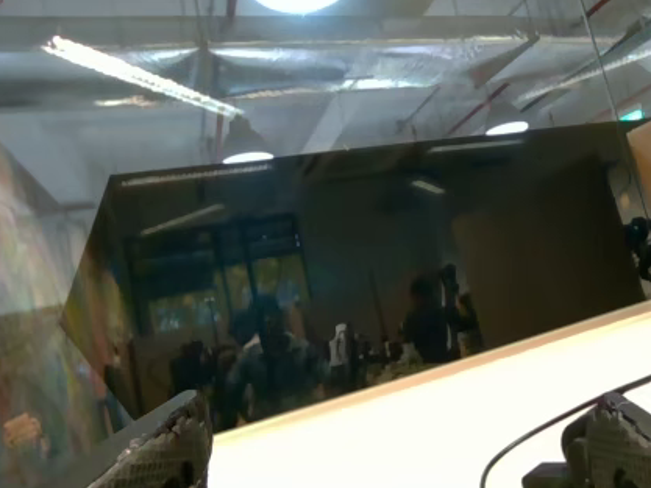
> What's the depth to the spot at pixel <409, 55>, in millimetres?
2745 mm
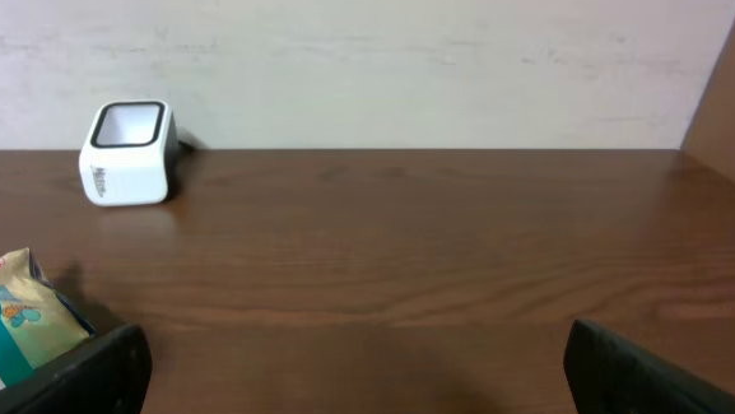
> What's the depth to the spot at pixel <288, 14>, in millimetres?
513 mm
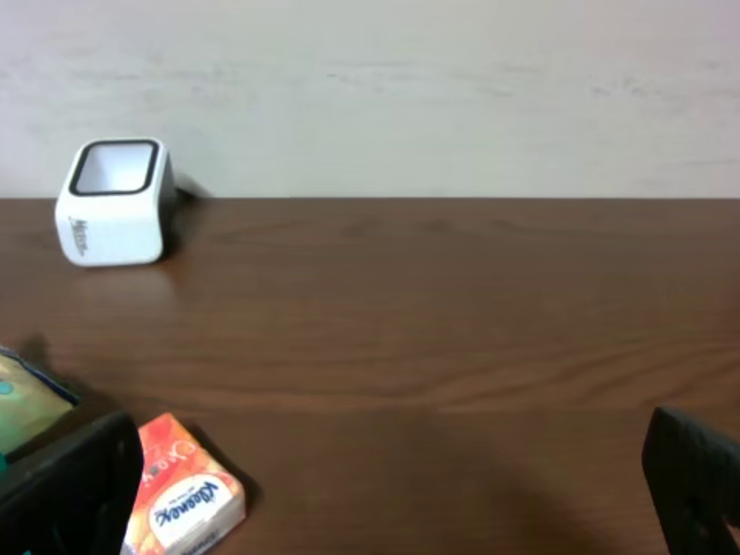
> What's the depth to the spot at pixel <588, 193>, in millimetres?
608 mm
